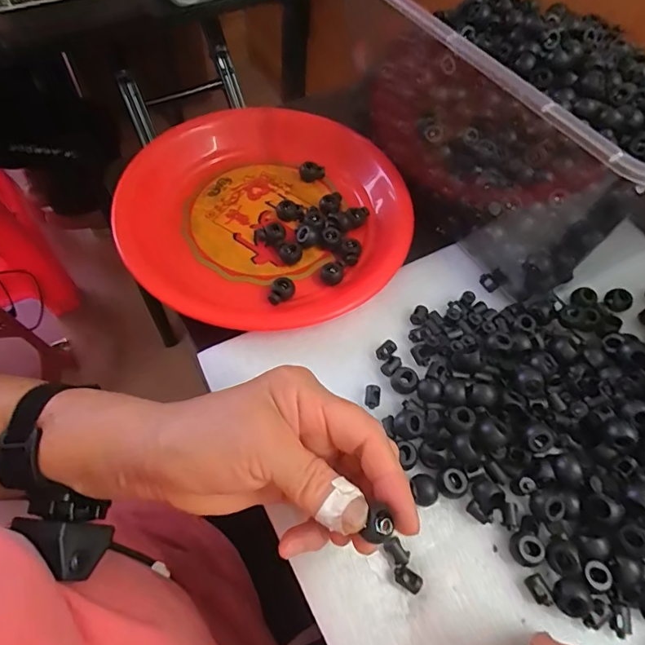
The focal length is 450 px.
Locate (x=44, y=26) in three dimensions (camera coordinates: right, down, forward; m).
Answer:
(-0.298, -0.317, 0.474)

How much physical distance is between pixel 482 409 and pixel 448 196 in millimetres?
170

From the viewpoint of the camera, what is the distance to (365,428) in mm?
223

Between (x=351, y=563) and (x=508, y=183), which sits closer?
(x=351, y=563)

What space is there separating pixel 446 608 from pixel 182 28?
2.214ft

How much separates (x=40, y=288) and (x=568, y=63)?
1.075 m

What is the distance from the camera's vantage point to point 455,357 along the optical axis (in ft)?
1.003

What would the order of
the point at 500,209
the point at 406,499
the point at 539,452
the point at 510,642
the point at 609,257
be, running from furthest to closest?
1. the point at 609,257
2. the point at 500,209
3. the point at 539,452
4. the point at 510,642
5. the point at 406,499

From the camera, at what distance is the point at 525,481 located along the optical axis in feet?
0.878

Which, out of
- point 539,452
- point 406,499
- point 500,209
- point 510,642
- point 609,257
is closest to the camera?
point 406,499

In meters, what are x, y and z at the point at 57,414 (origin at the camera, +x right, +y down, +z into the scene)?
(-0.152, 0.053, 0.255)

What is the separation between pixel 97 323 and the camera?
1.126m

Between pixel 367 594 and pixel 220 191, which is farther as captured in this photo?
pixel 220 191

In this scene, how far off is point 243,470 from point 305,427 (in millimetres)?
36

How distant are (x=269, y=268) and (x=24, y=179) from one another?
938 millimetres

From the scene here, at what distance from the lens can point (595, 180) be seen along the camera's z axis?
0.328 m

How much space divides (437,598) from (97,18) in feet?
2.066

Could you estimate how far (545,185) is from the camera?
0.333 meters

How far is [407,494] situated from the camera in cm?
21.5

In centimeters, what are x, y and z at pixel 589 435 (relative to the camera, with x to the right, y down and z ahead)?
(16.3, 6.9, 28.5)

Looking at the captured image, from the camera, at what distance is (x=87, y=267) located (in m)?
1.082

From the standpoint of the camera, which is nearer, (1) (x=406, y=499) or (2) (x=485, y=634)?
(1) (x=406, y=499)

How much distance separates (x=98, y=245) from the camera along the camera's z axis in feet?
3.608
